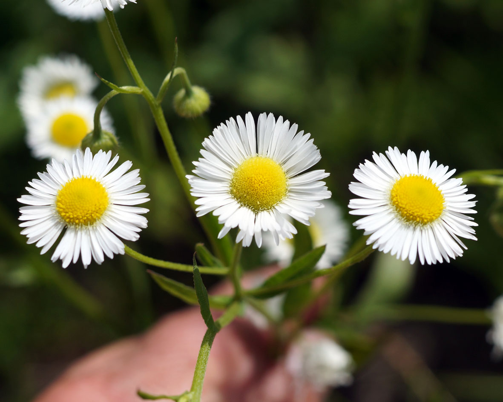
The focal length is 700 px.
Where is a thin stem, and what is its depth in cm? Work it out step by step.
Pixel: (169, 143)
Edge pixels: (104, 11), (227, 262)
Size in the image = sqrt((227 - 104)**2 + (262 - 11)**2) = 280 px
True size ~ 3.6 cm
Depth = focal length * true size / size in the image = 700 * 3.6 / 280 = 9.0 cm
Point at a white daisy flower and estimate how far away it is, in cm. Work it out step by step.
Pixel: (258, 177)
Edge pixels: (192, 170), (329, 191)
Size in the image = sqrt((329 - 192)**2 + (191 - 170)**2) = 139 px
True size ~ 1.7 cm
Depth = focal length * true size / size in the image = 700 * 1.7 / 139 = 8.6 cm
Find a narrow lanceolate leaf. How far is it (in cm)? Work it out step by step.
Pixel: (188, 292)
Edge pixels: (147, 271), (226, 306)
Size in the image = sqrt((226 - 147)**2 + (306 - 271)**2) = 86 px
True size ~ 1.1 cm
Depth = focal length * true size / size in the image = 700 * 1.1 / 86 = 9.0 cm
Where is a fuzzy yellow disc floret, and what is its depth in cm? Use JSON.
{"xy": [259, 183], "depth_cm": 8.8}
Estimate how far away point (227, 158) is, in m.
0.088
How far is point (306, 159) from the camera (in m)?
0.086
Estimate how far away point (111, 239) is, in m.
0.084
